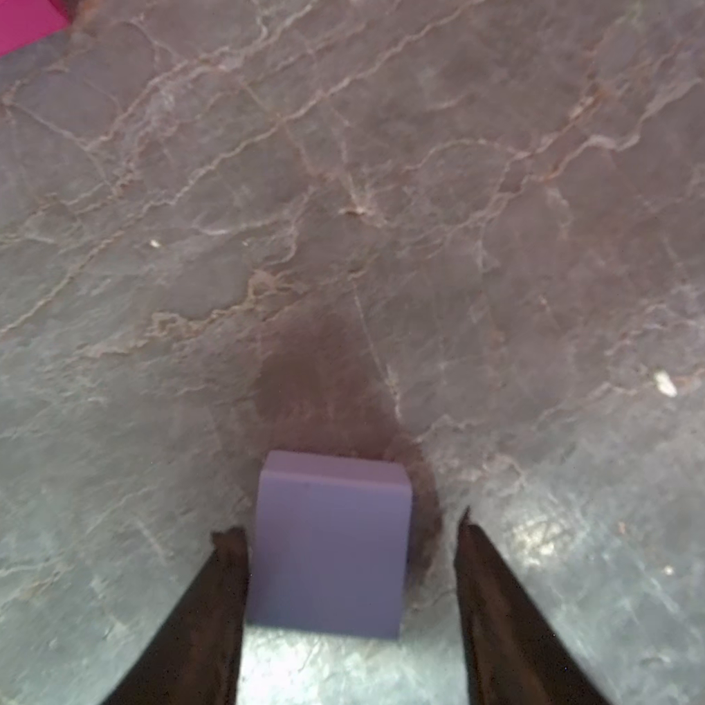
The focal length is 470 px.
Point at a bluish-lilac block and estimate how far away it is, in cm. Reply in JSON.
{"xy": [335, 506], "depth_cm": 9.1}
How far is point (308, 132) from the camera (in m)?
0.107
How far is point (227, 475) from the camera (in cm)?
10.5
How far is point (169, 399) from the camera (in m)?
0.105
